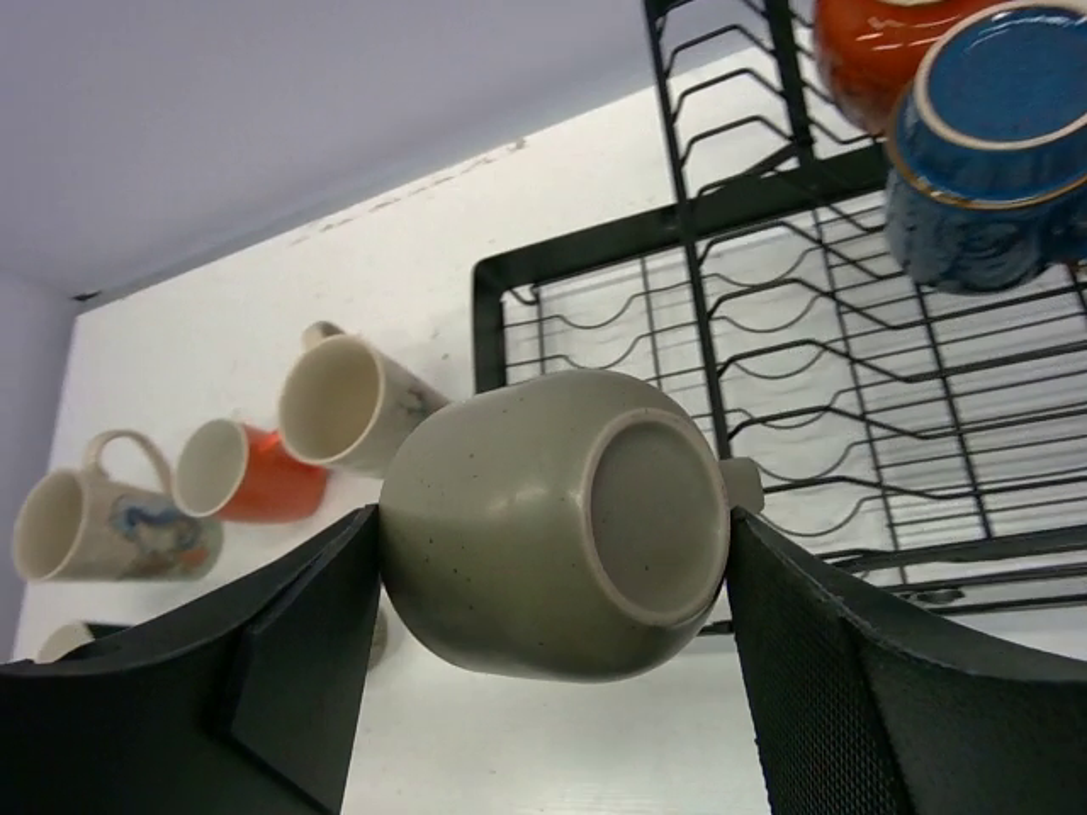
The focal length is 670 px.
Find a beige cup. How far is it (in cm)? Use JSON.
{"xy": [510, 510], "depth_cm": 10.9}
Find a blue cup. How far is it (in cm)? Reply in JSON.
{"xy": [992, 102], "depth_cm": 18.5}
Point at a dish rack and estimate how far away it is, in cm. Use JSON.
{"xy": [493, 272], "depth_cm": 52.4}
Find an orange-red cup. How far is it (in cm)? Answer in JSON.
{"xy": [865, 41], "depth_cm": 23.6}
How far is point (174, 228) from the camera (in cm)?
77.8
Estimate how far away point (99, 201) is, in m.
0.726
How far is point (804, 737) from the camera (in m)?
0.097
